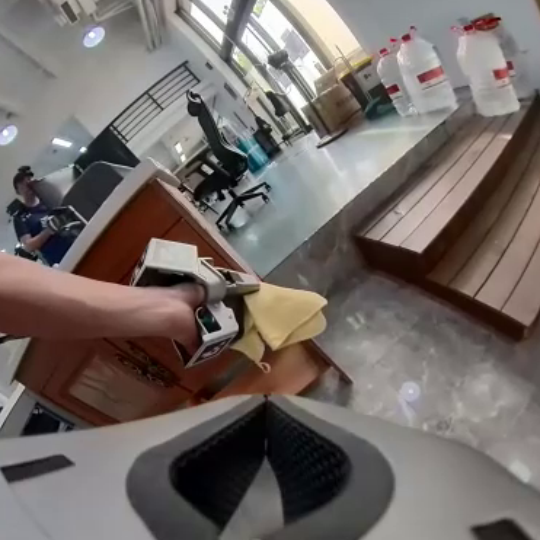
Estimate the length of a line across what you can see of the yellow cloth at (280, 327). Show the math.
Physical size ~ 12.7 cm
Endpoints: (245, 318), (314, 336)
Apparent size = sqrt((314 - 245)**2 + (336 - 318)**2) = 71 px
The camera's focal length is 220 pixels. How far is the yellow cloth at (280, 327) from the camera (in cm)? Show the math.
Depth = focal length * physical size / apparent size = 220 * 12.7 / 71 = 39.4 cm
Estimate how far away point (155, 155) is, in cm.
459.2
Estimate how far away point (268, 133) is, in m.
4.35
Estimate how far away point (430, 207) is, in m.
0.65
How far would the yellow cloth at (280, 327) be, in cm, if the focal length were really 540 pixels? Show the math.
Depth = focal length * physical size / apparent size = 540 * 12.7 / 71 = 96.6 cm
